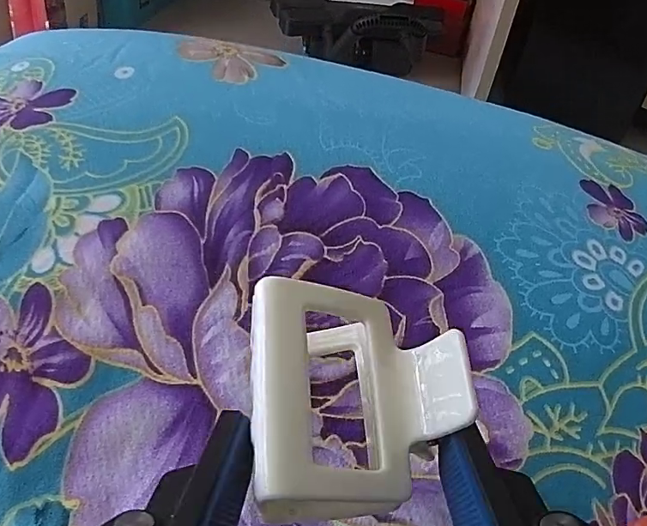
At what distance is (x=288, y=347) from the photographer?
11.1cm

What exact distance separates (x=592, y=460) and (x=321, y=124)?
0.732 ft

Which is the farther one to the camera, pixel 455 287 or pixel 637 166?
pixel 637 166

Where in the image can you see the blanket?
(589, 231)

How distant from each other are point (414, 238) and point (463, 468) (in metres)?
0.16

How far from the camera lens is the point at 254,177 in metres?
0.26

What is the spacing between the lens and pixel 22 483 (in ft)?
0.49

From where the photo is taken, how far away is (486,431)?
0.18 metres

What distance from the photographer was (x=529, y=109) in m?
1.16

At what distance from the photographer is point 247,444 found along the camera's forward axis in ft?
0.33

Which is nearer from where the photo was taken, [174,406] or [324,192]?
[174,406]

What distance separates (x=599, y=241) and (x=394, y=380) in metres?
0.19

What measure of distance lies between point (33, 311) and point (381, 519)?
0.16 metres

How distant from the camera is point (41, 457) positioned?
157 mm

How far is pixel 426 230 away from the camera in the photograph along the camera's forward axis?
0.25m

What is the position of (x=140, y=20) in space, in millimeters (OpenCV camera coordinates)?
(-511, -677, 1294)

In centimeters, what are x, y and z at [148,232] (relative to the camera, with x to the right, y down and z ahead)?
(-7.9, -1.4, 22.9)

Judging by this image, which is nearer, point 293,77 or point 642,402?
point 642,402
